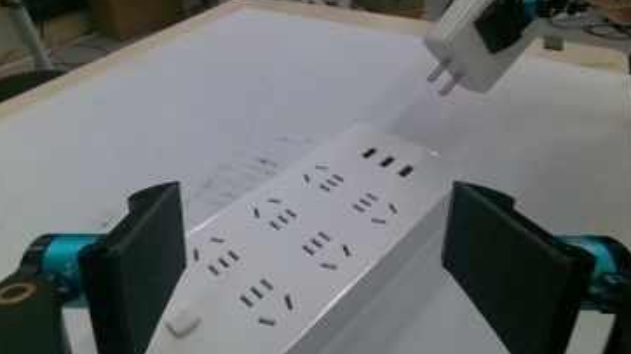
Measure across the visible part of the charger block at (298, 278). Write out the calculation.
True size: about 9.0 cm
Edge pixels: (227, 208), (343, 323)
Size in the image = sqrt((343 - 227)^2 + (323 - 208)^2) = 163 px
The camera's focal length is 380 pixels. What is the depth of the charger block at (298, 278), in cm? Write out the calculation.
Distance from the camera = focal length * true size / size in the image = 380 * 9.0 / 163 = 21.0 cm
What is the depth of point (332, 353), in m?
0.186
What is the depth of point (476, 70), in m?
0.212
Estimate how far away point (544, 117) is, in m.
0.331
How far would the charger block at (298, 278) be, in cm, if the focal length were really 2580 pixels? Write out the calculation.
Distance from the camera = focal length * true size / size in the image = 2580 * 9.0 / 163 = 142.5 cm
